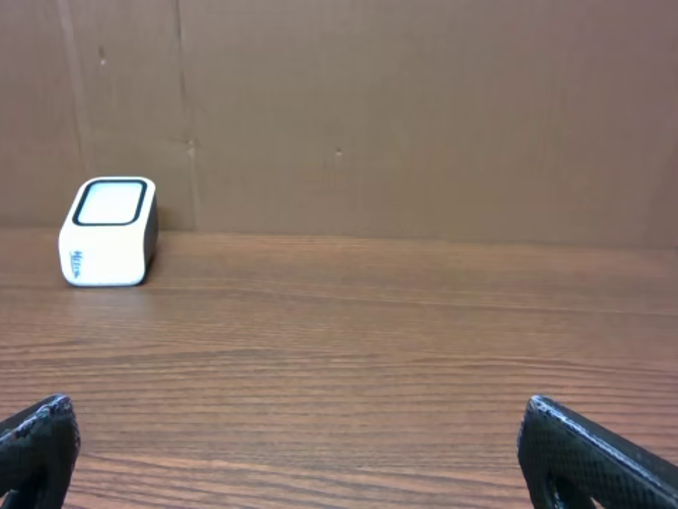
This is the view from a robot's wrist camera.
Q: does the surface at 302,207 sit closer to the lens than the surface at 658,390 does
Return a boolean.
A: false
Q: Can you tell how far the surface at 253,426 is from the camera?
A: 32.7 cm
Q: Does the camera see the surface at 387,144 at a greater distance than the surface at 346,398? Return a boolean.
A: true
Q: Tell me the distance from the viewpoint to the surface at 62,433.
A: 8.6 cm
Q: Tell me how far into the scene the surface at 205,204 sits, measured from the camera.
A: 61.8 cm
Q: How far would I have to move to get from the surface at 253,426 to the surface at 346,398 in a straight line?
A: 7.7 cm
